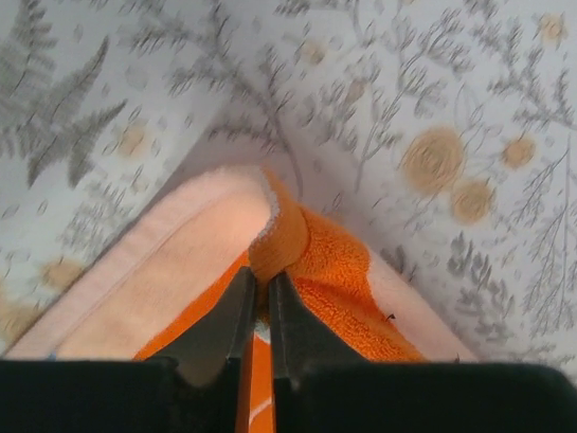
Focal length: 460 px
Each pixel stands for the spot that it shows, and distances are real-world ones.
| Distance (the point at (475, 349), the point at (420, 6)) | 23.9 centimeters. |
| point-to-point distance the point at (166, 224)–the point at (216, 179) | 3.6 centimeters. |
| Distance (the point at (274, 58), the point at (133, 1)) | 6.7 centimeters. |
